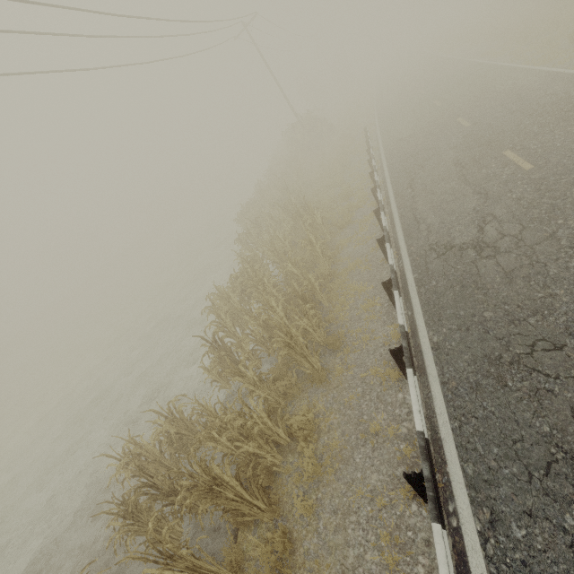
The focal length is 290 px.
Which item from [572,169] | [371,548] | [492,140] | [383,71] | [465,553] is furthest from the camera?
[383,71]

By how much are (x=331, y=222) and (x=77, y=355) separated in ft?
80.5

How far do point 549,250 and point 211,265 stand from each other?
18913mm

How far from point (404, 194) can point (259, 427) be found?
386 inches

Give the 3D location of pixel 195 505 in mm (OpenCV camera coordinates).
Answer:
(-1911, 4583, 6023)

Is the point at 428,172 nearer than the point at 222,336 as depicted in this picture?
No

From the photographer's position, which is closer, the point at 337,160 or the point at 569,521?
the point at 569,521

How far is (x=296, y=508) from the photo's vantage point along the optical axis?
5.01 m

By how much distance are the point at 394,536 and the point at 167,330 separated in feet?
48.6

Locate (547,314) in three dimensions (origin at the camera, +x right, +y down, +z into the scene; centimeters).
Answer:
(437, 46, 481)

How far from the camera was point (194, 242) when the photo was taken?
3209cm

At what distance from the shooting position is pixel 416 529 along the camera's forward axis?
155 inches

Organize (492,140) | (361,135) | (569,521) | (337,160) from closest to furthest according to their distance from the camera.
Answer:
(569,521), (492,140), (337,160), (361,135)

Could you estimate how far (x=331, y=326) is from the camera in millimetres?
8078

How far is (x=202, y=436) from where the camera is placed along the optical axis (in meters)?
5.73

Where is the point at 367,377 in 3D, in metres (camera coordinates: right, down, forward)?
(1.73, 1.94, 6.18)

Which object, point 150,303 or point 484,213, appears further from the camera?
point 150,303

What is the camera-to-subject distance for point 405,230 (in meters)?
9.25

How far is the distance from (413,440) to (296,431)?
215 centimetres

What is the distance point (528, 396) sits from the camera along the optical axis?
4.14 m

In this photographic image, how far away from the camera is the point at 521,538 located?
324cm

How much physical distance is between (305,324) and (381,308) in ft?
6.70
